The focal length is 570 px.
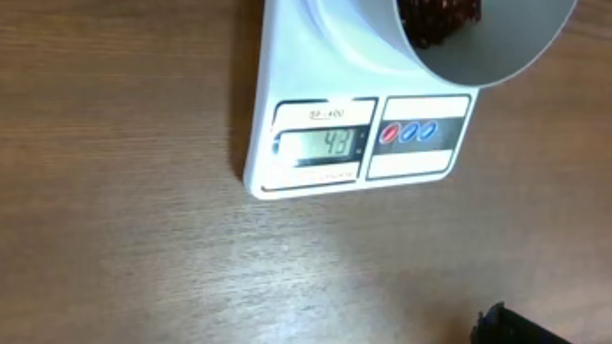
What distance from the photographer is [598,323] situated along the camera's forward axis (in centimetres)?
61.2

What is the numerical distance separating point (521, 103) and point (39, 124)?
1.093 feet

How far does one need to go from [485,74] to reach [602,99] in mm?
244

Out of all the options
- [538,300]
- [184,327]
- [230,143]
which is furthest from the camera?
[538,300]

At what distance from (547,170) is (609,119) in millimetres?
72

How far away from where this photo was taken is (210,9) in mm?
286

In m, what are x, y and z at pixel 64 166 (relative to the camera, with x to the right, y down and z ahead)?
(-0.121, -0.002, 0.274)

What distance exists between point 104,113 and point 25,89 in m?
0.041

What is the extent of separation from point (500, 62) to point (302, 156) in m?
0.112

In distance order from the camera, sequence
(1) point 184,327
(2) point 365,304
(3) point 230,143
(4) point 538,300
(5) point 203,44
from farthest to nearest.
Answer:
(4) point 538,300 → (2) point 365,304 → (1) point 184,327 → (3) point 230,143 → (5) point 203,44

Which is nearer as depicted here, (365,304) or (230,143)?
(230,143)

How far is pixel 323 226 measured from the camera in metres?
0.380

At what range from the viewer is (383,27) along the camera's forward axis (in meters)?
0.265

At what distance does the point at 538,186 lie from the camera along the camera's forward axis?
1.587ft

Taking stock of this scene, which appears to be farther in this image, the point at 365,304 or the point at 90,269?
the point at 365,304

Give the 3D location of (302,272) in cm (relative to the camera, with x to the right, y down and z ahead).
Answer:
(-0.4, 6.5, 38.5)

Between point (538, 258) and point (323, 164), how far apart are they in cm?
26.5

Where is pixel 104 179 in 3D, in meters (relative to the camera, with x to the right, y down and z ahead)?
(-0.105, 0.004, 0.288)

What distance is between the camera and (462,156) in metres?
0.425

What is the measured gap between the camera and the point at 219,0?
0.941 feet

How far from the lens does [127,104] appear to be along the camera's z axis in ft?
0.919

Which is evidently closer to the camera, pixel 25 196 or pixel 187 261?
pixel 25 196

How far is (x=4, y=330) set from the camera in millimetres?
288
